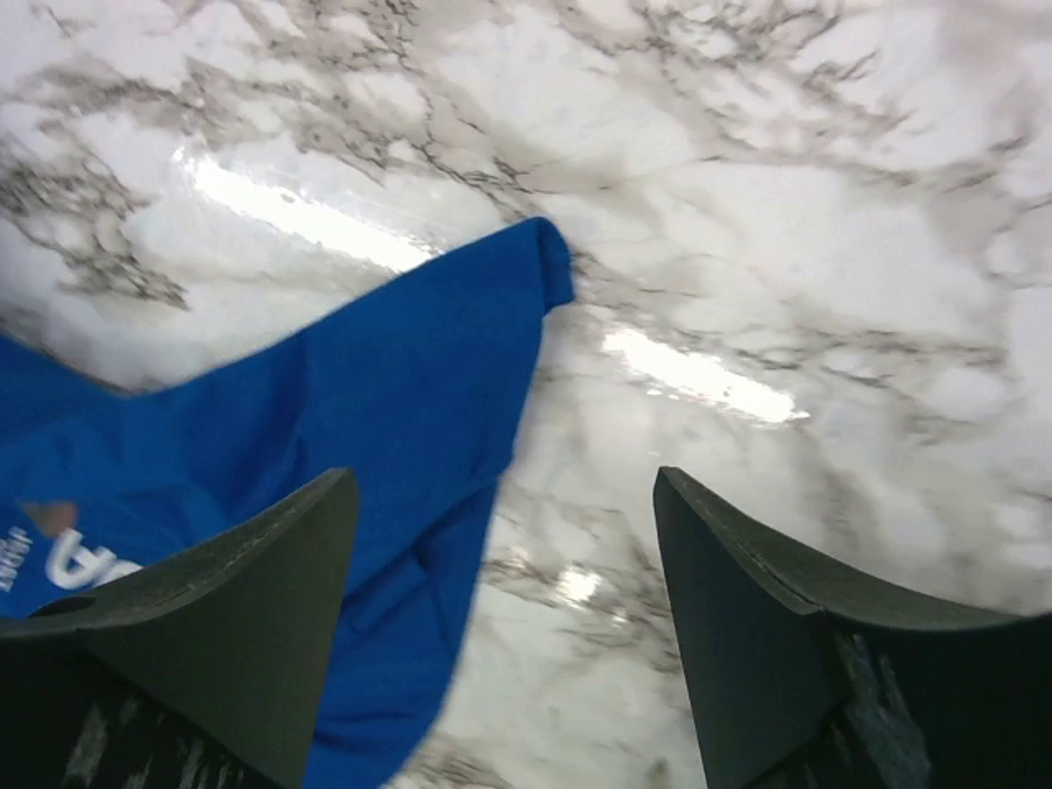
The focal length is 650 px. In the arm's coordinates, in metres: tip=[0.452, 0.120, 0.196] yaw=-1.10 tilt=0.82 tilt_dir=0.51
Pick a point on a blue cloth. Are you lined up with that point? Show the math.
Blue cloth: at (403, 387)
Where the gripper would land, going straight down: (535, 417)
Error right in the picture ≈ -0.062 m
Error up in the picture ≈ 0.017 m
Picture right, in the arm's axes = (cos(yaw), sin(yaw)) = (cos(-1.10), sin(-1.10)) = (0.454, -0.891)
Picture up, in the arm's axes = (-sin(yaw), cos(yaw)) = (0.891, 0.454)
Move = error right · picture right + error up · picture up = -0.062 · (0.454, -0.891) + 0.017 · (0.891, 0.454) = (-0.013, 0.063) m
Goal = tip + move = (0.452, 0.120) + (-0.013, 0.063) = (0.439, 0.183) m
Length of the move = √((-0.013)² + 0.063²) = 0.064 m
Lined up (within 0.02 m)? 0.064 ≥ 0.02, so no
